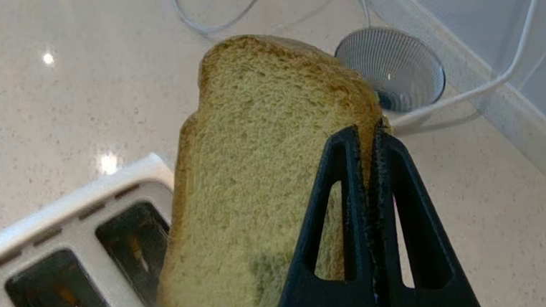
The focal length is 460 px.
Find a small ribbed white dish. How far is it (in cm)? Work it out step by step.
Pixel: (390, 67)
Opposite edges: (360, 28), (431, 105)
Apparent span = √((431 - 360)² + (105 - 28)²) = 105 px
True span ≈ 11.0 cm
Distance from the camera = focal length × true span / apparent span = 460 × 11.0 / 105 = 48.2 cm
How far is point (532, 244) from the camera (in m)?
0.456
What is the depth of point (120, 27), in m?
0.510
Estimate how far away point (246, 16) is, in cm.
55.9
